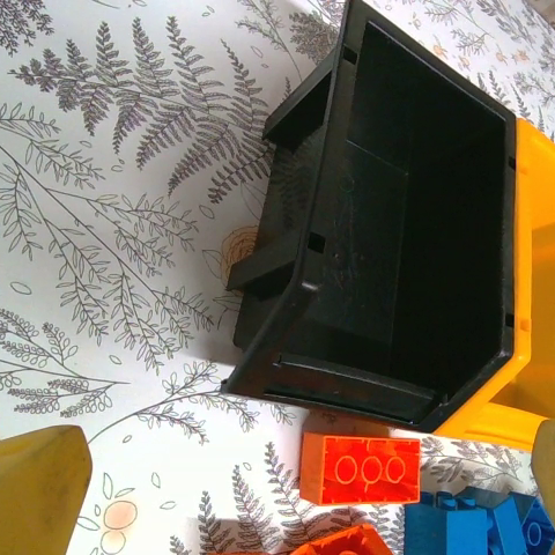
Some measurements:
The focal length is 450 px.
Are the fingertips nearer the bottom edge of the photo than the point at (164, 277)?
yes
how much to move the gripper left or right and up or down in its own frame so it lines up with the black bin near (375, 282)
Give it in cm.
4.1 cm right, 5.1 cm down
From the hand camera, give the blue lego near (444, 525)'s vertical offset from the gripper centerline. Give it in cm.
14.7 cm down
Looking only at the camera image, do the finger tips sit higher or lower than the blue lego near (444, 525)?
higher
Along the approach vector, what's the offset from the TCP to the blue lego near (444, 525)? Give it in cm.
8.5 cm
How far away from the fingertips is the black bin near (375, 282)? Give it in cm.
19.0 cm
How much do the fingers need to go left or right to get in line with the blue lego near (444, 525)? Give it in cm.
7.2 cm right
